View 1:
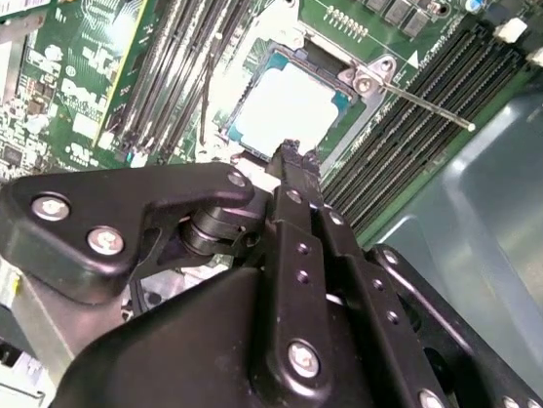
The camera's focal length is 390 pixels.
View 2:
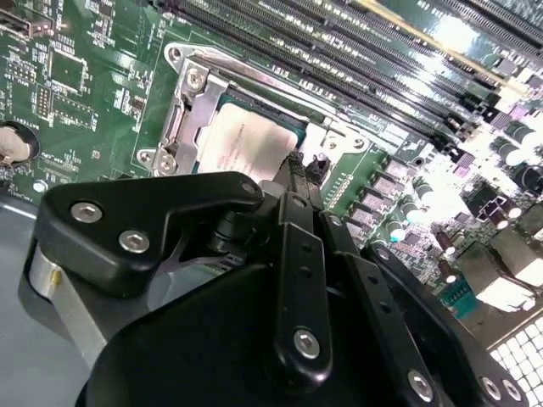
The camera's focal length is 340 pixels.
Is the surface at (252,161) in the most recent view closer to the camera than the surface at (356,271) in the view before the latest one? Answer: no
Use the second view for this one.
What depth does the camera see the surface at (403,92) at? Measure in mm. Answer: 147
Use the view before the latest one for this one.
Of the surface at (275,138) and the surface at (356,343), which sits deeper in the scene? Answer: surface at (275,138)
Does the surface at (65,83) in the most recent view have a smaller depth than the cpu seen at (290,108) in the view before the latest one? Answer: yes
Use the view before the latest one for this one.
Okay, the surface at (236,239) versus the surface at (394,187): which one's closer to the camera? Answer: surface at (236,239)
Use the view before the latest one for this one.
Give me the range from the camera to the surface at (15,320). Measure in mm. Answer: 74
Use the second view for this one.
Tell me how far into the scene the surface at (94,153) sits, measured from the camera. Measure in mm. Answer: 178
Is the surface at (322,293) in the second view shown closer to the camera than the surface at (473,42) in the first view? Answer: yes
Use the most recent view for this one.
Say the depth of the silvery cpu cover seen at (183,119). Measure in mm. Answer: 158
